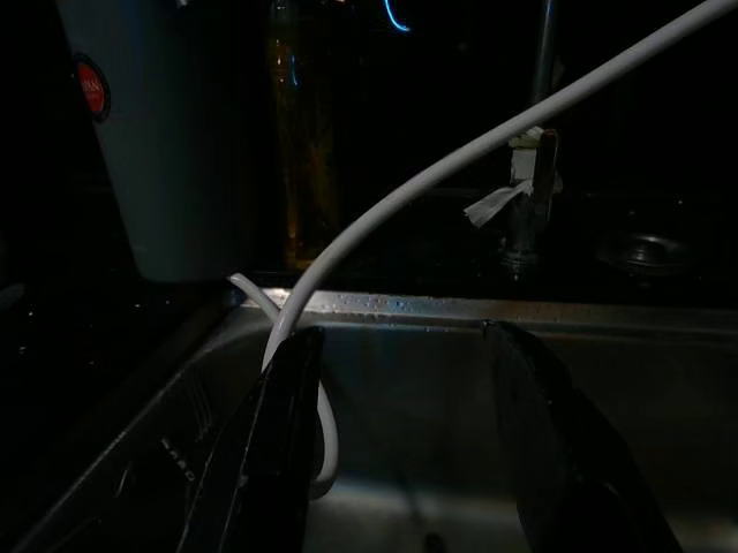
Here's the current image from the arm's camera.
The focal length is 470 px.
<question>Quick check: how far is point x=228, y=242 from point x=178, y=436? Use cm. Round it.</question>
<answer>Around 16 cm.</answer>
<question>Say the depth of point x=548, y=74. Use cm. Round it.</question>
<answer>Its depth is about 34 cm.</answer>
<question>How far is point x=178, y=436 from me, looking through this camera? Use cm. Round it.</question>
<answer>Its depth is about 31 cm.</answer>
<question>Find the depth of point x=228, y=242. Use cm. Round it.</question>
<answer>Close to 39 cm.</answer>
